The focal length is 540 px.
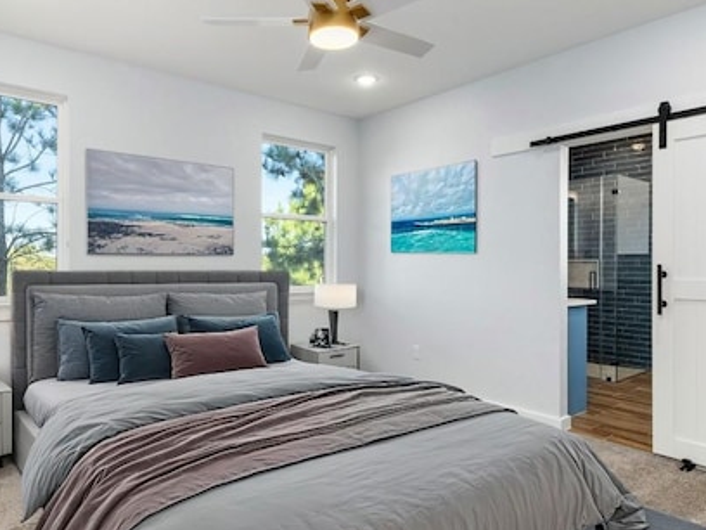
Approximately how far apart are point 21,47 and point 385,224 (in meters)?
3.30

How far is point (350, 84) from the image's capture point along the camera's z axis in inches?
180

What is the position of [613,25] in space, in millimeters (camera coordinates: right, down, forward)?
(1672, -1543, 3543)

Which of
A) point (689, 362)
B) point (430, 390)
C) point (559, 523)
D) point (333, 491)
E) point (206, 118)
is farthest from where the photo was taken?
point (206, 118)

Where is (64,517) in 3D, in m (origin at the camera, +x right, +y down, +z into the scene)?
(-0.95, 0.83, 1.73)

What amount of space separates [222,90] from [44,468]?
3.42m

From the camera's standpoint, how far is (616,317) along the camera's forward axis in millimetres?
6020

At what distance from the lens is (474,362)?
4535 millimetres

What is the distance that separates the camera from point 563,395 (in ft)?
13.1

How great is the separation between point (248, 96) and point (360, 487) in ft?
12.9

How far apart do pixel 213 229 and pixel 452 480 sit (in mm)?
3271

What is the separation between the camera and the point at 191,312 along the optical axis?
385 cm

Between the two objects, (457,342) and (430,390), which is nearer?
(430,390)

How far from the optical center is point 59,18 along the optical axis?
10.9 feet

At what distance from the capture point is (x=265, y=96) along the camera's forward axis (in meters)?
4.87

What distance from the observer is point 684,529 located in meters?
2.53

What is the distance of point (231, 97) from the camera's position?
4.68m

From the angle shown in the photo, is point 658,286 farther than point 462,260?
No

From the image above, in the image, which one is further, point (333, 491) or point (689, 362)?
point (689, 362)

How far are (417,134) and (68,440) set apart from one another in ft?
12.9

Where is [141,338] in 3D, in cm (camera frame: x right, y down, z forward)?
(-128, 44, 319)

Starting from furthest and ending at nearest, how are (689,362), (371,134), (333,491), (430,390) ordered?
1. (371,134)
2. (689,362)
3. (430,390)
4. (333,491)

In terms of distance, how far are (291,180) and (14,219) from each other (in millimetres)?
2413
